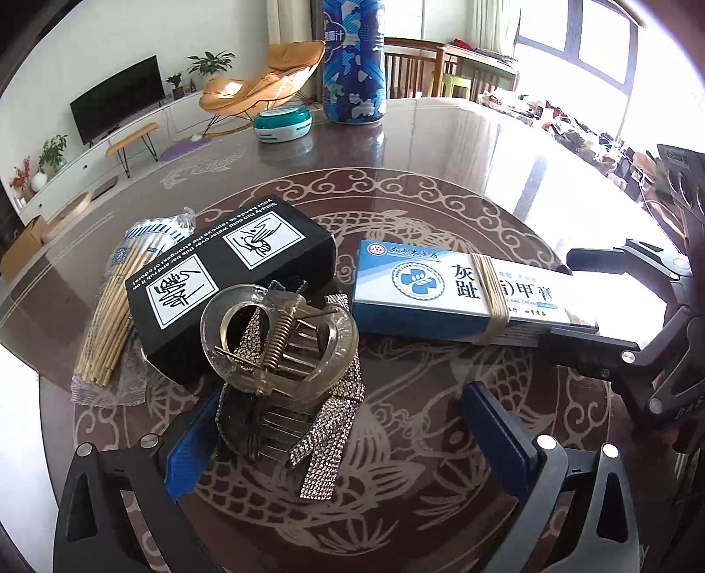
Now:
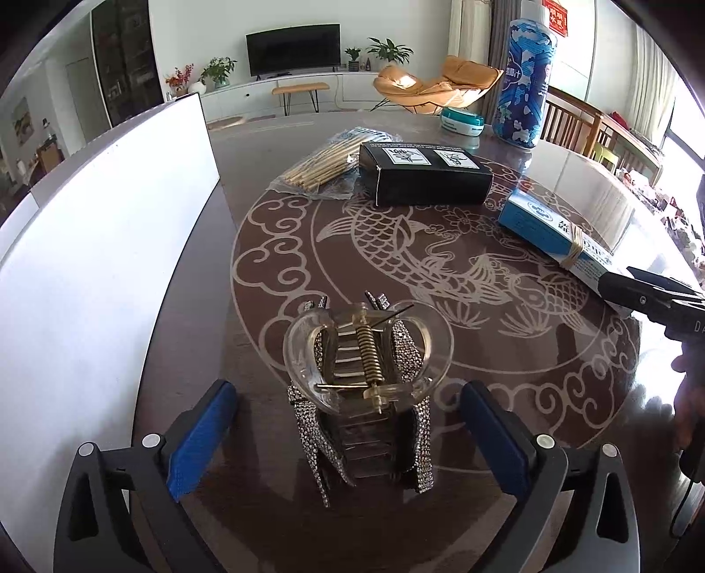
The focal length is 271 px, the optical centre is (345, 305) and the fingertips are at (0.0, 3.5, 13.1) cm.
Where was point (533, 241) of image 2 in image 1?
[423, 335]
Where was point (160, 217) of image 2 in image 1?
out of view
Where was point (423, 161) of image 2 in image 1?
[204, 290]
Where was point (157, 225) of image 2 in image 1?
out of view
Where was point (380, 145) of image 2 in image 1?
[146, 277]
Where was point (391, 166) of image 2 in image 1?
[159, 338]
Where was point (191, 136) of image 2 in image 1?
out of view
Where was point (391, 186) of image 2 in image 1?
[175, 368]
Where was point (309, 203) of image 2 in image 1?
[115, 411]
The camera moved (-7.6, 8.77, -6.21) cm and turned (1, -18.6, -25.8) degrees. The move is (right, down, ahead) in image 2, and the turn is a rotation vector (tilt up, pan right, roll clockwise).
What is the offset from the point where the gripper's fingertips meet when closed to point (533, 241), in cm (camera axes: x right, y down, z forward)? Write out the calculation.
Match in image 1: (423, 335)
Lens distortion: too large to triangulate
Depth ≈ 16.9 cm
Right of the camera ≈ 14.6 cm
Down from the camera ≈ -5.0 cm
Offset = (right, down, depth) − fingertips = (14.6, -5.0, 16.9) − (0.0, 3.5, 13.1) = (14.6, -8.5, 3.8) cm
Would the fingertips close on that exact spot? no
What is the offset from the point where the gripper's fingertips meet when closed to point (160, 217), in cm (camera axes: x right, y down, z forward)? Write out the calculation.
Match in image 1: out of view, so can't triangulate
Depth ≈ 14.4 cm
Right of the camera ≈ -12.4 cm
Down from the camera ≈ -5.9 cm
Offset = (right, down, depth) − fingertips = (-12.4, -5.9, 14.4) − (0.0, 3.5, 13.1) = (-12.4, -9.4, 1.3) cm
Would the fingertips close on that exact spot? no
